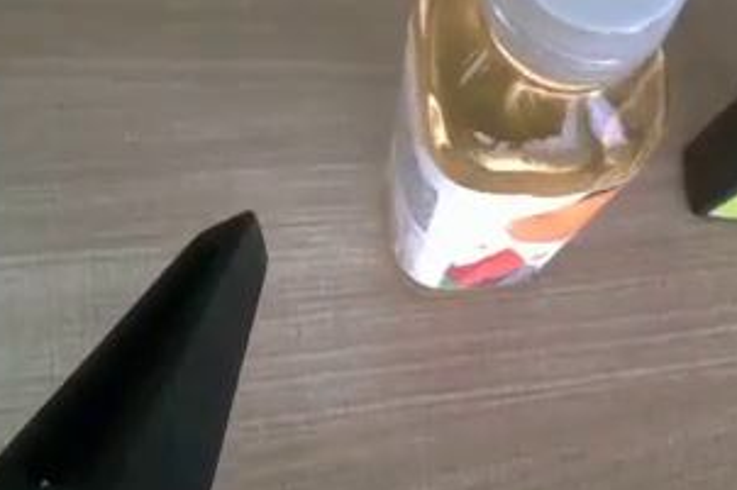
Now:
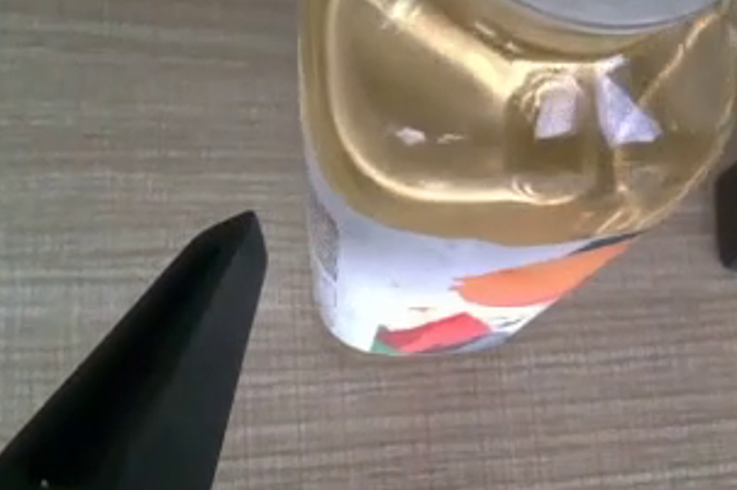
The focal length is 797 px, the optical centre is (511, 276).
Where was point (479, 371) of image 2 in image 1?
[513, 300]
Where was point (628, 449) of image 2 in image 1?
[627, 352]
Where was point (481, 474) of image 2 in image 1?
[521, 374]
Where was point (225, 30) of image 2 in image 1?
[309, 58]
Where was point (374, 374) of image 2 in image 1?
[438, 305]
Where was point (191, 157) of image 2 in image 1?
[294, 155]
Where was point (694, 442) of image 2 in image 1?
[676, 345]
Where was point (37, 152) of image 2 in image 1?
[185, 158]
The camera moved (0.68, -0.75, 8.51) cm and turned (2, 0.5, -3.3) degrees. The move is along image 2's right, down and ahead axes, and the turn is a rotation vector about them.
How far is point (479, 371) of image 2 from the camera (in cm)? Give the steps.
Match in image 1: (513, 300)
Lens distortion: small
Without the rotation = (513, 300) rotated by (-2, -0.5, 3.3) degrees = (504, 328)
Parallax in y = 328 - 371 = -43 px
Pixels from centre = 328 - 276 = 52 px
Depth = (focal length * move down - pixels from centre * move ahead) / parallax = (797 * (-0.75) - 52 * 8.51) / (-43) = (-597.75 - 442.52) / (-43) = -1040.27 / (-43) = 24.2 cm
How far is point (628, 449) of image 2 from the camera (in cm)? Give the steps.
Match in image 1: (627, 352)
Lens distortion: small
Without the rotation = (627, 352) rotated by (-2, -0.5, 3.3) degrees = (615, 386)
Parallax in y = 386 - 449 = -63 px
Pixels from centre = 386 - 276 = 110 px
Depth = (focal length * move down - pixels from centre * move ahead) / parallax = (797 * (-0.75) - 110 * 8.51) / (-63) = (-597.75 - 936.1) / (-63) = -1533.85 / (-63) = 24.3 cm
